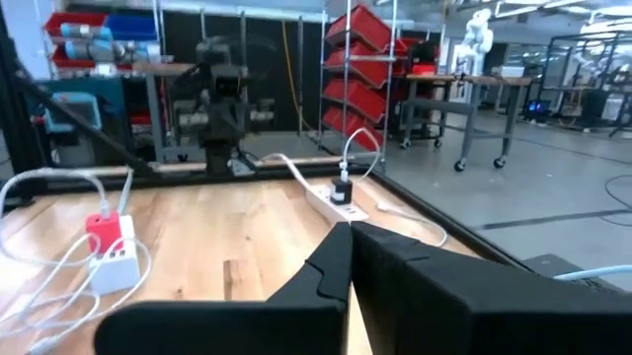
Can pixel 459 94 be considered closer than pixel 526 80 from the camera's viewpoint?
No

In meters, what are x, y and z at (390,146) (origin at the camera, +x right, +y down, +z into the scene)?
(0.958, -0.430, 4.220)

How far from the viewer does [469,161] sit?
3627 millimetres

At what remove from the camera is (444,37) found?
4321 millimetres

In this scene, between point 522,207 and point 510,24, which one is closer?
point 522,207

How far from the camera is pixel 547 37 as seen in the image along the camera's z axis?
4.698m

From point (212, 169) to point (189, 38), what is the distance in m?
3.126

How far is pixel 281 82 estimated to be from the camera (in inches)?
152.41

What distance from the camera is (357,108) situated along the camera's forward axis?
3.045 meters

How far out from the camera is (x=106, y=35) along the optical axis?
8.013 feet

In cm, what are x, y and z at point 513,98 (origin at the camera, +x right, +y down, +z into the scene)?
(200.8, -83.4, 326.9)

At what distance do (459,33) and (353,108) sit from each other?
8.234ft

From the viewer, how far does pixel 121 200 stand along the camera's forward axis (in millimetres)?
574

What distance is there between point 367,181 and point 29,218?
0.652 meters

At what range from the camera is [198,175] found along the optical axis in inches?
28.67

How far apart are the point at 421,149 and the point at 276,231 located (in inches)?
154.84

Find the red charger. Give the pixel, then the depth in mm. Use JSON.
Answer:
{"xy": [104, 232], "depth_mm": 370}

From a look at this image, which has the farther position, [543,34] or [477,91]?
[543,34]
